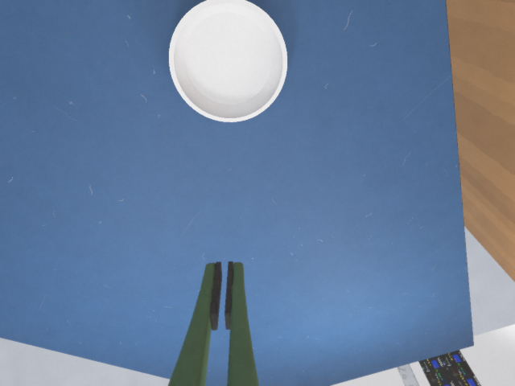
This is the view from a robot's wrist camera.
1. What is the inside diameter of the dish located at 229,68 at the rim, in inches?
Roughly 4 inches
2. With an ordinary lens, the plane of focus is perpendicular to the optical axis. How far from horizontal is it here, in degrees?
Roughly 42 degrees
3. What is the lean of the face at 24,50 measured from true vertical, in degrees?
Roughly 90 degrees
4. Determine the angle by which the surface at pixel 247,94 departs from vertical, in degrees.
Roughly 89 degrees
